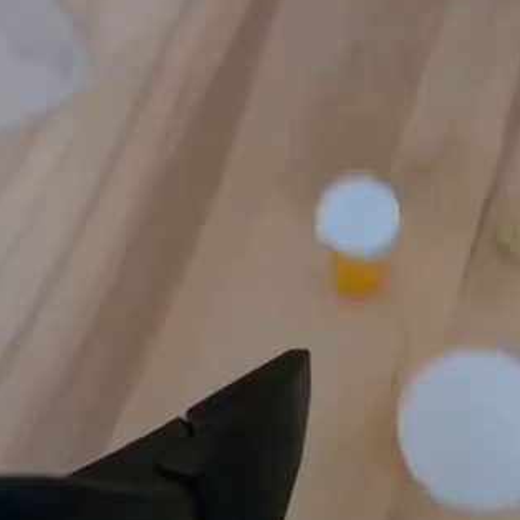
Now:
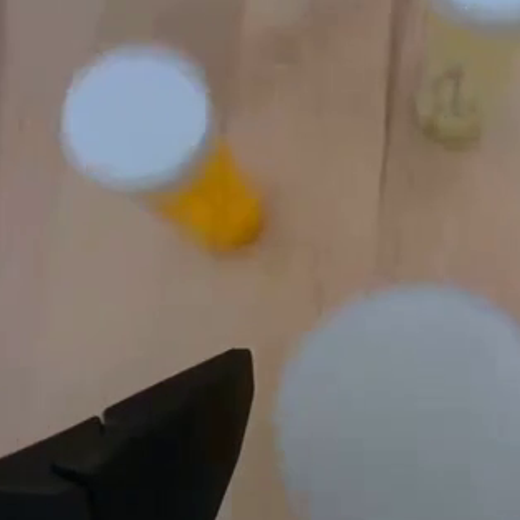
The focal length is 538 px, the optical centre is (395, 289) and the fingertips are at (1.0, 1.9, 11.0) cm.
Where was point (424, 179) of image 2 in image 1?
[492, 280]
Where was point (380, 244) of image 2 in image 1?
[452, 317]
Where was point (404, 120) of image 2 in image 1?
[489, 235]
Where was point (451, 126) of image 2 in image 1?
[519, 253]
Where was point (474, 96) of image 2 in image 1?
out of view
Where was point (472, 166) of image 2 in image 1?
out of view
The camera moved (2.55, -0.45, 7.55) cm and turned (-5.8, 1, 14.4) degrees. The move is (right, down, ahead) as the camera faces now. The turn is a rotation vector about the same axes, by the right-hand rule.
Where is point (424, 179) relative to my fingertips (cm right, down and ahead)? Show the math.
In image 1: (492, 280)
Lens distortion: small
With the camera's turn undone = (492, 280) rotated by (5.8, -1, -14.4) degrees = (471, 203)
Disparity in x = 471 - 424 = 47 px
Pixels from centre = 471 - 395 = 76 px
Depth = (focal length × move right - pixels from centre × move ahead) / disparity = (538 × 2.55 - 76 × 7.55) / 47 = (1371.9 - 573.8) / 47 = 798.1 / 47 = 17.0 cm
Right of the camera = (x - centre x) × depth / focal length = (424 - 395) × 17.0 / 538 = 0.9 cm
Down from the camera = (y - centre y) × depth / focal length = (179 - 289) × 17.0 / 538 = -3.5 cm
Offset = (right, down, depth) - fingertips = (0.9, -3.5, 17.0) - (1.0, 1.9, 11.0) = (-0.1, -5.4, 6.0) cm
If I closed now, would that point be between the fingertips? no
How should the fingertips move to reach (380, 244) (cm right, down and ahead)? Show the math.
In image 1: (452, 317)
Lens distortion: small
With the camera's turn undone = (452, 317) rotated by (5.8, -1, -14.4) degrees = (441, 249)
Disparity in x = 441 - 380 = 61 px
Pixels from centre = 441 - 395 = 46 px
Depth = (focal length × move right - pixels from centre × move ahead) / disparity = (538 × 2.55 - 46 × 7.55) / 61 = (1371.9 - 347.3) / 61 = 1024.6 / 61 = 16.8 cm
Right of the camera = (x - centre x) × depth / focal length = (380 - 395) × 16.8 / 538 = -0.5 cm
Down from the camera = (y - centre y) × depth / focal length = (244 - 289) × 16.8 / 538 = -1.4 cm
Offset = (right, down, depth) - fingertips = (-0.5, -1.4, 16.8) - (1.0, 1.9, 11.0) = (-1.5, -3.3, 5.8) cm
If I closed now, would that point be between the fingertips? no
